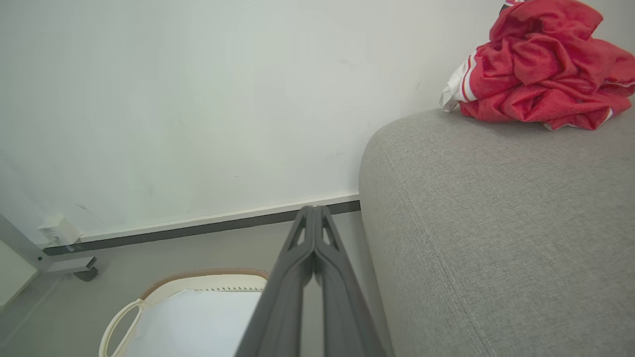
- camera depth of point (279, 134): 25 in
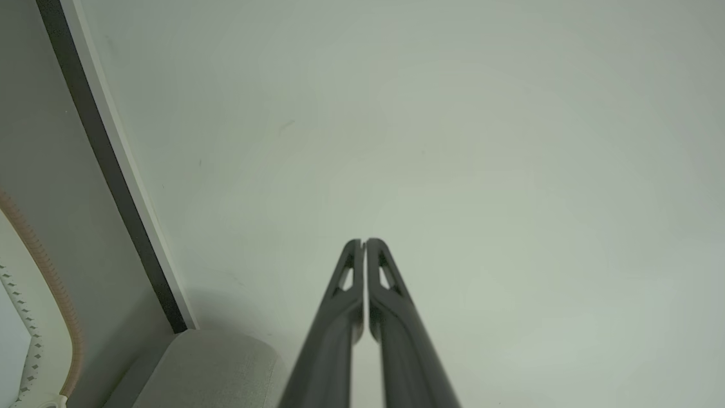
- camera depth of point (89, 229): 22 in
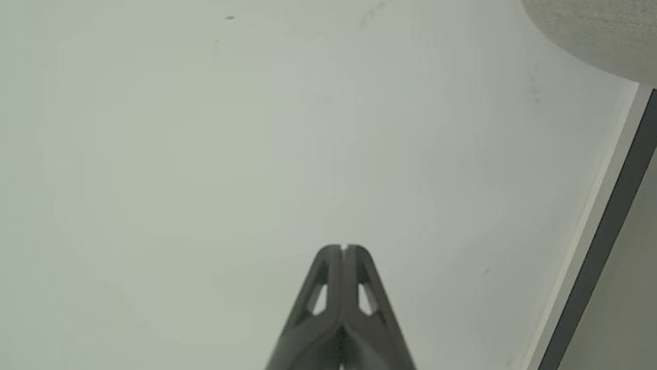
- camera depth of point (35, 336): 27 in
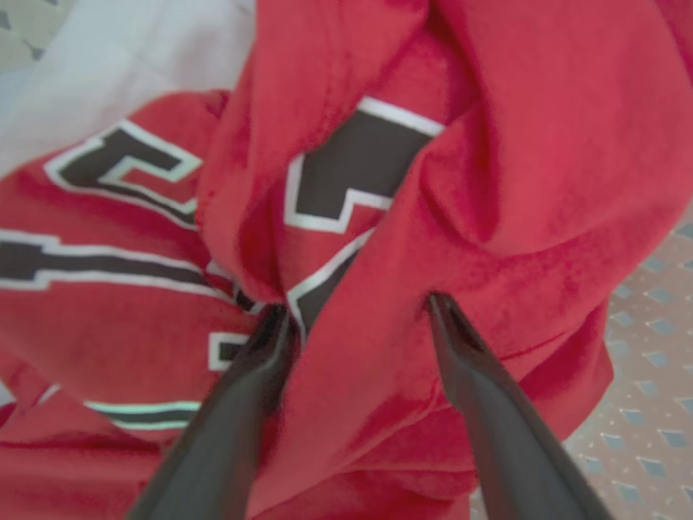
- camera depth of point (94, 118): 4 in
